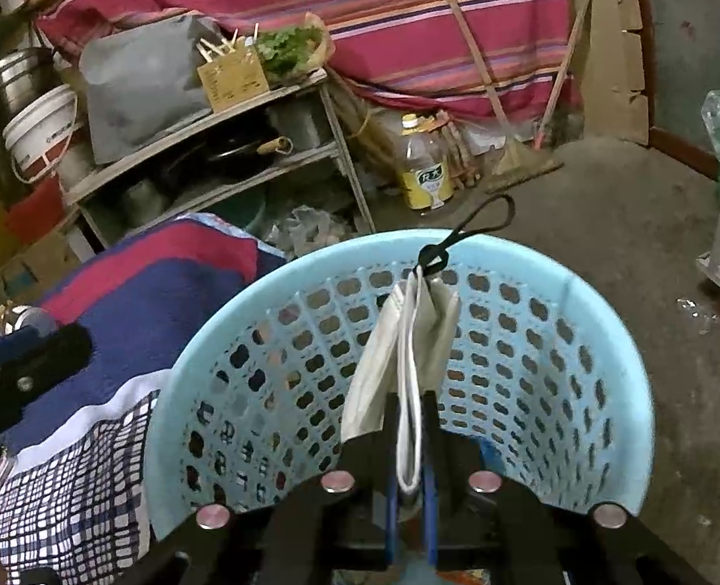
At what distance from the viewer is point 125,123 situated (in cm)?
92.7

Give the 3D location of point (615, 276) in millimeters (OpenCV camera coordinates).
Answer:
(608, -40, 833)

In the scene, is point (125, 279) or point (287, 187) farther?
point (287, 187)

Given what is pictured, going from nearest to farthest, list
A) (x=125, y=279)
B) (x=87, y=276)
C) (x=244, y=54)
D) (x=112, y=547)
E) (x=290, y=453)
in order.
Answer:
(x=112, y=547) < (x=290, y=453) < (x=125, y=279) < (x=87, y=276) < (x=244, y=54)

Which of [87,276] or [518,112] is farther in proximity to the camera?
[518,112]

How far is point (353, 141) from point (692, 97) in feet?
3.91

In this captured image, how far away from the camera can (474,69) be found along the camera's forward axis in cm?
122.3

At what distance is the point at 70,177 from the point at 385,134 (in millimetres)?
1034

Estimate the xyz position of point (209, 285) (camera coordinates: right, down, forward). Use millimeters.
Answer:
(-142, -7, 362)

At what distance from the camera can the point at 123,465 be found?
0.18m

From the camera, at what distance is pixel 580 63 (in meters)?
1.23

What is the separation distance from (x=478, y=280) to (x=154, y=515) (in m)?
0.23

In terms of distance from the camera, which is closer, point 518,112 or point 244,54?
point 244,54

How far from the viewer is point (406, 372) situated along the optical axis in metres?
0.12

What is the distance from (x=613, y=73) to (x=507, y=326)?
154.9 cm

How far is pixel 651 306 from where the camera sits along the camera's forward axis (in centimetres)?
72.7

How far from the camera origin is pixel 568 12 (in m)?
1.11

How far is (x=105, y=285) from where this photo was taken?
0.41m

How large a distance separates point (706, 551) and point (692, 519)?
64 mm

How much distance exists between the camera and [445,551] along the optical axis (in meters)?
0.06

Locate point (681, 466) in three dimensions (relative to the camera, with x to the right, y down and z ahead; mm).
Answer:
(522, 293, 465)

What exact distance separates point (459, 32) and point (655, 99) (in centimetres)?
78.4

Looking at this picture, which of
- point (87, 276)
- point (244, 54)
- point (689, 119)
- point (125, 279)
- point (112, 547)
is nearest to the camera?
point (112, 547)
